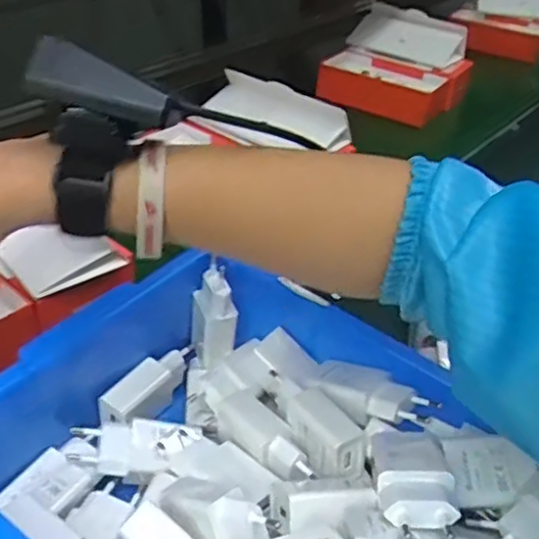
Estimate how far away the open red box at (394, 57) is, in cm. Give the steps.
Edge pixels: (324, 59), (461, 99)
True size ≈ 21.9 cm
Size in pixels = sqrt((461 - 324)^2 + (99 - 59)^2) = 143 px
Focal length ≈ 650 px
Depth = focal length * true size / size in pixels = 650 * 21.9 / 143 = 99.5 cm
